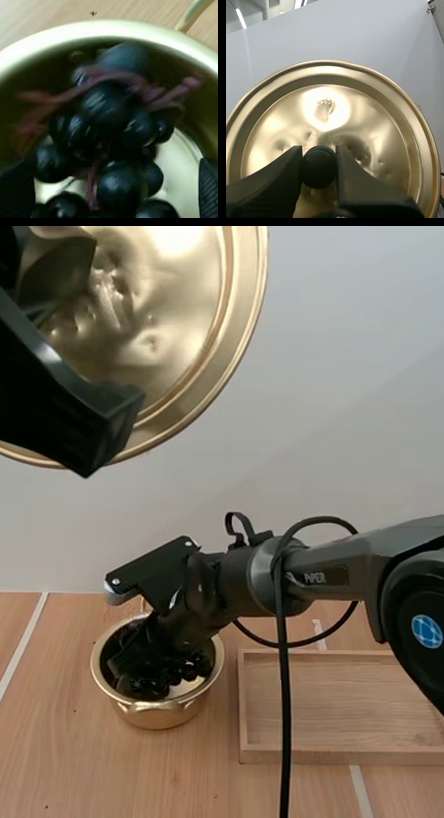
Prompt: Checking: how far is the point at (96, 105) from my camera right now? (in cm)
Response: About 11.7 cm

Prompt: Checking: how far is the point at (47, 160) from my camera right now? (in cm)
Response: About 12.3 cm

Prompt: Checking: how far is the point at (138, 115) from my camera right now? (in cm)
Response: About 12.2 cm

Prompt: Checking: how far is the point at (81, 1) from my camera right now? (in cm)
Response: About 23.6 cm

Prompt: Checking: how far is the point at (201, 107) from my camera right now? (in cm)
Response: About 15.9 cm

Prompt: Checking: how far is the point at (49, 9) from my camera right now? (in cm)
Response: About 23.5 cm

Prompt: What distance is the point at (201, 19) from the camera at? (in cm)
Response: About 22.5 cm

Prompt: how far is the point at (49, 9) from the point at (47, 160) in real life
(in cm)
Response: About 15.0 cm

